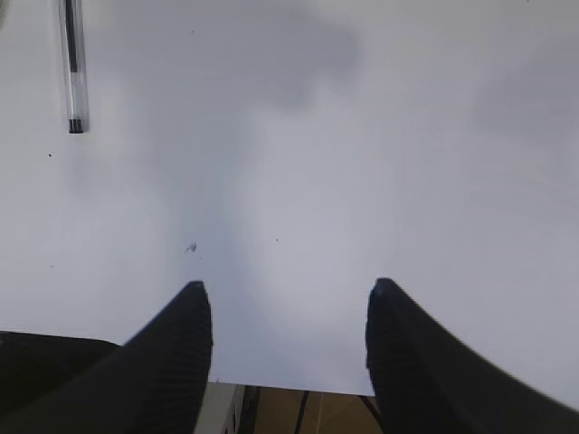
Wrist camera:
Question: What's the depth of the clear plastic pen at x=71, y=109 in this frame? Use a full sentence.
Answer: In this image, the depth of the clear plastic pen at x=71, y=109 is roughly 0.279 m.

